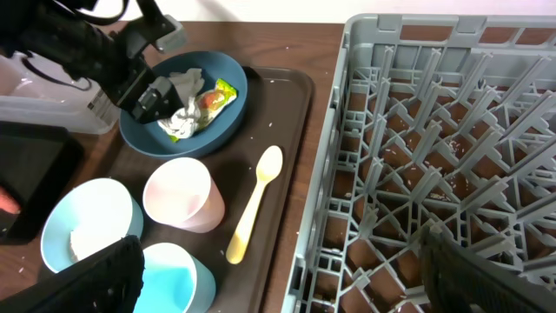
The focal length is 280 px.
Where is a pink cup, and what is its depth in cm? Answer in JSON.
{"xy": [182, 198], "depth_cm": 34.5}
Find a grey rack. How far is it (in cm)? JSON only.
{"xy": [483, 147], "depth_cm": 29.5}
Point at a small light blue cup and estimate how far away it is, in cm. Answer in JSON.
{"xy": [178, 290], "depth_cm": 32.8}
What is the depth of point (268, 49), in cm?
51.2
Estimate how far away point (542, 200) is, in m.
0.266
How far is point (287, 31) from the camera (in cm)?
52.8
